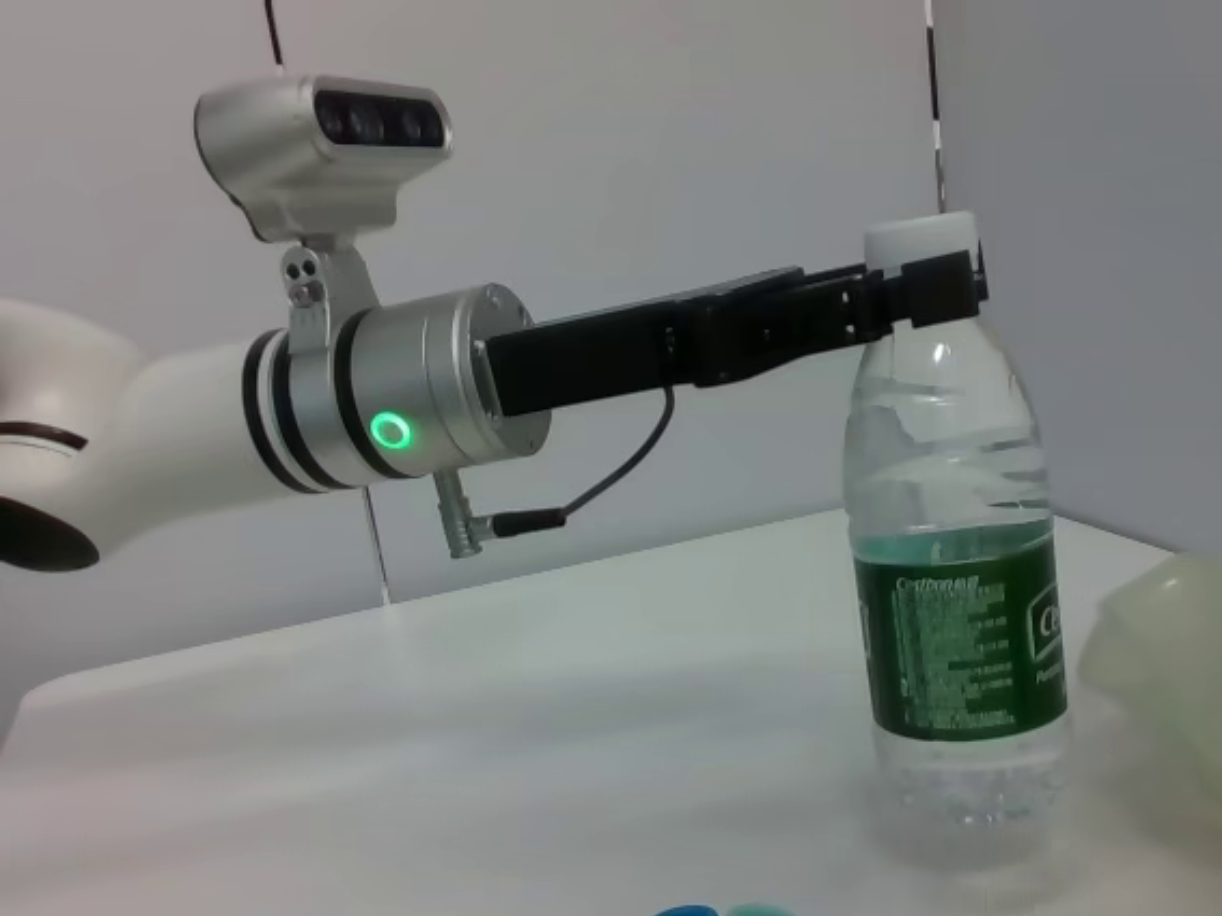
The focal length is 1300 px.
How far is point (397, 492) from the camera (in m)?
0.809
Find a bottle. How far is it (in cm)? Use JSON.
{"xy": [945, 483], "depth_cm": 38.9}
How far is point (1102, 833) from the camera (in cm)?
44.0
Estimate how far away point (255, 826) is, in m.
0.523
